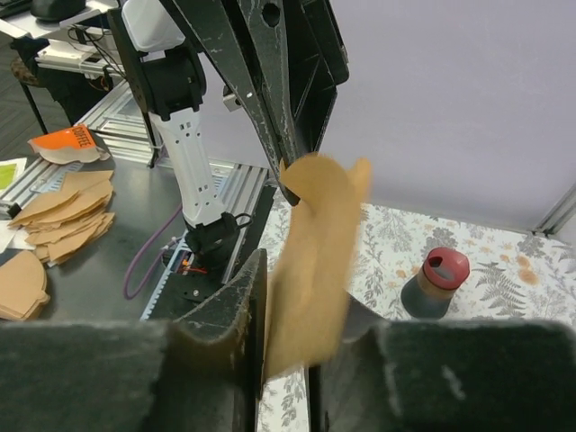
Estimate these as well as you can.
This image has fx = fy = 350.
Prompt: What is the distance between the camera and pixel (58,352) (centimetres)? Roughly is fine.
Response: Roughly 3 centimetres.

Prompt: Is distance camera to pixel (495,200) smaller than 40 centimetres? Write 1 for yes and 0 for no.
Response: 0

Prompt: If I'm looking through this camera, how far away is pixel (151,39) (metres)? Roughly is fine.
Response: Depth: 0.41 metres.

